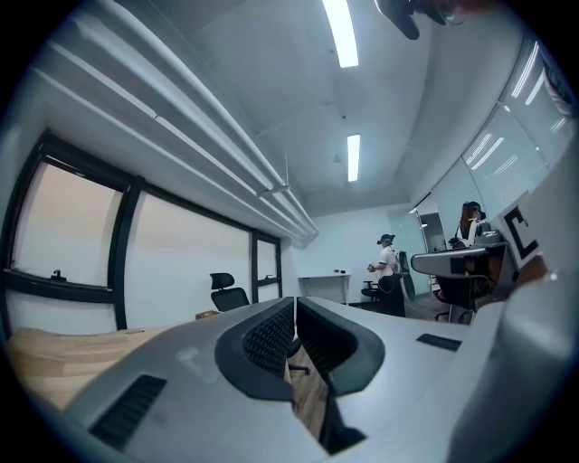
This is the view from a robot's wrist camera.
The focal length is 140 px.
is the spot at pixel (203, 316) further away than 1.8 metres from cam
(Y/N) N
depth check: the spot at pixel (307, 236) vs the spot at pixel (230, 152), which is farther The spot at pixel (307, 236)
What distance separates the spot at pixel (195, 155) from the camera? 0.9 metres
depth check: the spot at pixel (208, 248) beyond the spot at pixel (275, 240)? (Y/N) N
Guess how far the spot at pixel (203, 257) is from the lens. 1.3 metres
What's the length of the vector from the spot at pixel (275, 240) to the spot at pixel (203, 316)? 2.1 metres
